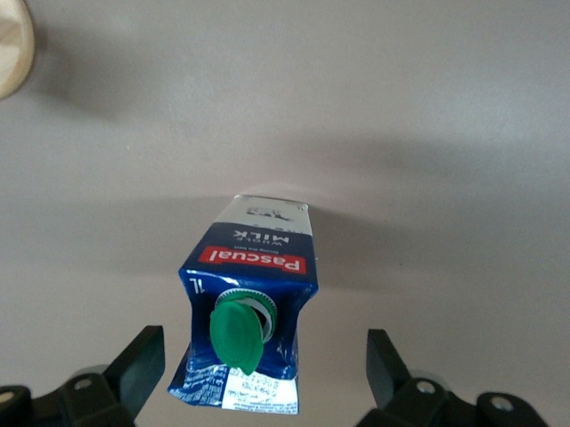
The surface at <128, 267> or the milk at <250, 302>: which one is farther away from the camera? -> The surface at <128, 267>
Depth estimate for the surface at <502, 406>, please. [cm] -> Approximately 9.4 centimetres
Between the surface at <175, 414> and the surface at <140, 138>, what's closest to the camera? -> The surface at <140, 138>
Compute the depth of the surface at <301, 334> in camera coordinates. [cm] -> Approximately 39.6 centimetres
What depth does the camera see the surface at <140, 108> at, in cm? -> Approximately 33.4 centimetres
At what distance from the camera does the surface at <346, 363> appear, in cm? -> Approximately 40.4 centimetres
